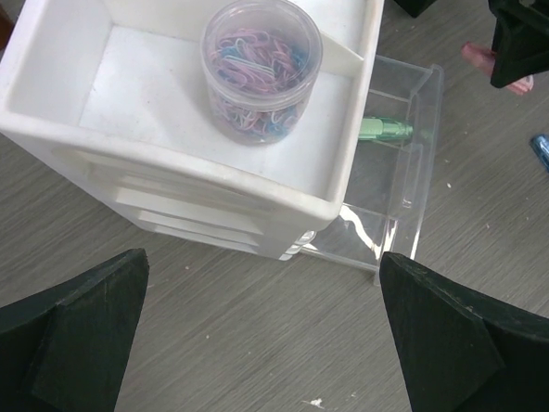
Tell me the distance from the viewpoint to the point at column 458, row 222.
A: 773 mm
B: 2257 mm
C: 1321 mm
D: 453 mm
D
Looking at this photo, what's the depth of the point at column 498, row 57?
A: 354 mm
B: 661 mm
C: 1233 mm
A
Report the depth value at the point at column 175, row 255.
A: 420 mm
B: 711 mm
A
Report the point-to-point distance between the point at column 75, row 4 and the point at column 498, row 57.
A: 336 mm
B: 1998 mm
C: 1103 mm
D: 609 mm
A
